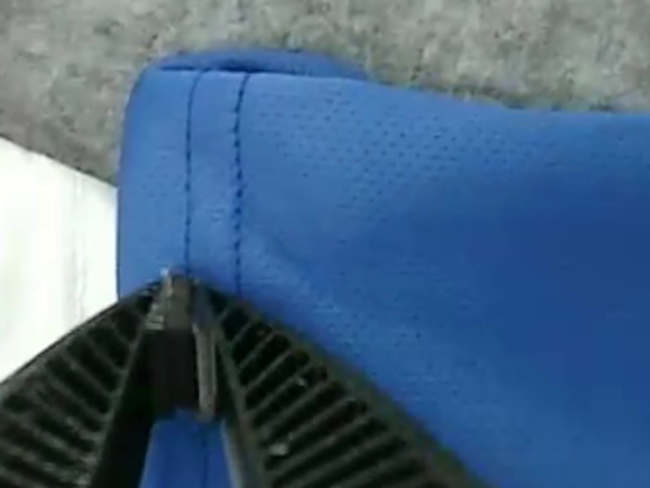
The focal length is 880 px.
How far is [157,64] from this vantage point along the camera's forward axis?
126mm

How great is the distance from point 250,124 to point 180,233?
18mm

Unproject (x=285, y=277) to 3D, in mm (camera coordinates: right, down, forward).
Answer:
(-6, 5, 125)

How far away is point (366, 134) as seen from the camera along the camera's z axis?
0.12 meters

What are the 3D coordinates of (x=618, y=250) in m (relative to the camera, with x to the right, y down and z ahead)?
(0.039, 0.001, 0.125)

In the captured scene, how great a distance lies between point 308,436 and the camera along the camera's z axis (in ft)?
0.31

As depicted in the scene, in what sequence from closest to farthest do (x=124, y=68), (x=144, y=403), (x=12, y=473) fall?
(x=12, y=473) < (x=144, y=403) < (x=124, y=68)

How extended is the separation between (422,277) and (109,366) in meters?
0.04

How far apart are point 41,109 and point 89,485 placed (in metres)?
0.06

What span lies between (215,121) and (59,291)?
0.03m

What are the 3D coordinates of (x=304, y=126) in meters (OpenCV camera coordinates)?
(-0.003, -0.016, 0.120)

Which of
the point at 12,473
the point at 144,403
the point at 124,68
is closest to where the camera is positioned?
the point at 12,473

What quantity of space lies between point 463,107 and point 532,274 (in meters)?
0.03

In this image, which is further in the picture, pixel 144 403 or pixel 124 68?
pixel 124 68

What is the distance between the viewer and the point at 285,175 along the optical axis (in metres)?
0.12

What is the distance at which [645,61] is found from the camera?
0.14 m

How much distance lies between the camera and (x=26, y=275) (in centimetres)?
12.4

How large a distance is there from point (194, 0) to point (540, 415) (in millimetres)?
78

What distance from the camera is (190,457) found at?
4.88 inches

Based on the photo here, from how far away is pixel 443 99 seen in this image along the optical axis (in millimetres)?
122

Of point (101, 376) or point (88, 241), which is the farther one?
point (88, 241)

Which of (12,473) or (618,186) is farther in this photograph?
(618,186)

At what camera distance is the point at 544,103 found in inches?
5.44
